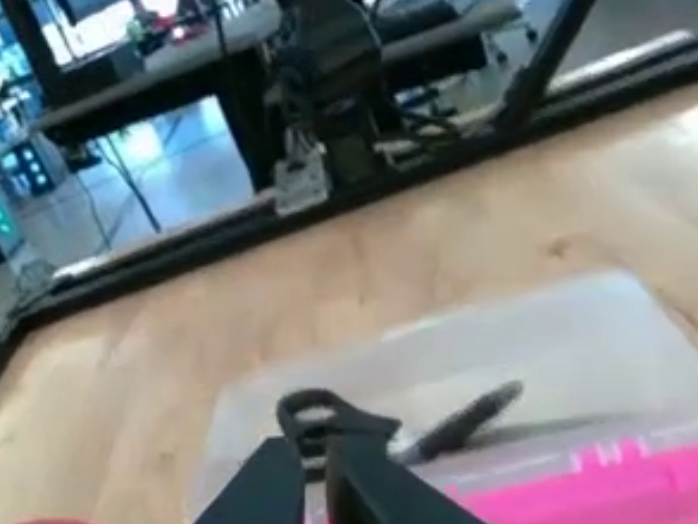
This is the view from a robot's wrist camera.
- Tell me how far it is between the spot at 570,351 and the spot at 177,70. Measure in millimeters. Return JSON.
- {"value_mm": 835}
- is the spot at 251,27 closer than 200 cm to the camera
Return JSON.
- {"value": true}
